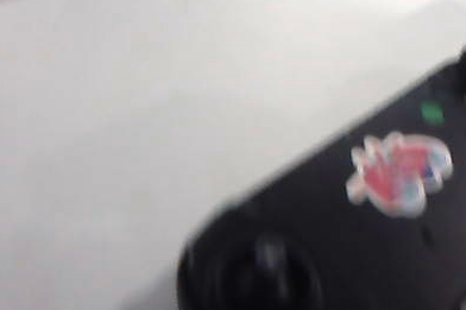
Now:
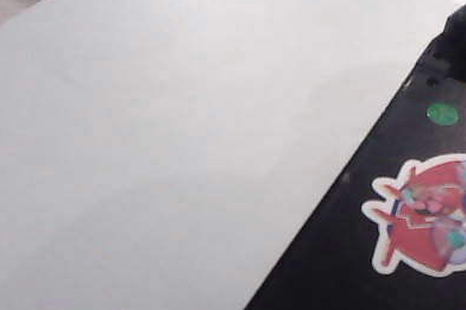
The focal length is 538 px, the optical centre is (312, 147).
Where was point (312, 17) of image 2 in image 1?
[369, 21]
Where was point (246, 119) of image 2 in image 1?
[295, 76]
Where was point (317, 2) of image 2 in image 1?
[378, 12]
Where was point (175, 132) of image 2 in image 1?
[243, 69]
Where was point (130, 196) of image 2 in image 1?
[200, 99]
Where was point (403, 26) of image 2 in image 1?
[438, 48]
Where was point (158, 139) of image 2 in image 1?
[230, 70]
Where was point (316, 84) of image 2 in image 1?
[354, 68]
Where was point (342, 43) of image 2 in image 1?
[385, 46]
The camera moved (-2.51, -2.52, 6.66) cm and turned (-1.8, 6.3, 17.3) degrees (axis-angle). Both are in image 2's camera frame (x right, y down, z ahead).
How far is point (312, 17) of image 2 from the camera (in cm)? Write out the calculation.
In image 1: (369, 21)
Lens distortion: small
Without the rotation = (369, 21) rotated by (1.8, -6.3, -17.3) degrees = (268, 1)
Disparity in x = 268 - 312 = -44 px
Pixels from centre = 268 - 312 = -44 px
Depth = (focal length * move right - pixels from centre * move ahead) / disparity = (538 * (-2.51) - (-44) * 6.66) / (-44) = (-1350.38 - (-293.04)) / (-44) = -1057.34 / (-44) = 24.0 cm
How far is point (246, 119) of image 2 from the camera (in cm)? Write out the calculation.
In image 1: (295, 76)
Lens distortion: small
Without the rotation = (295, 76) rotated by (1.8, -6.3, -17.3) degrees = (213, 75)
Disparity in y = 75 - 119 = -44 px
Pixels from centre = 75 - 147 = -72 px
Depth = (focal length * move down - pixels from centre * move ahead) / disparity = (538 * (-2.52) - (-72) * 6.66) / (-44) = (-1355.76 - (-479.52)) / (-44) = -876.24 / (-44) = 19.9 cm
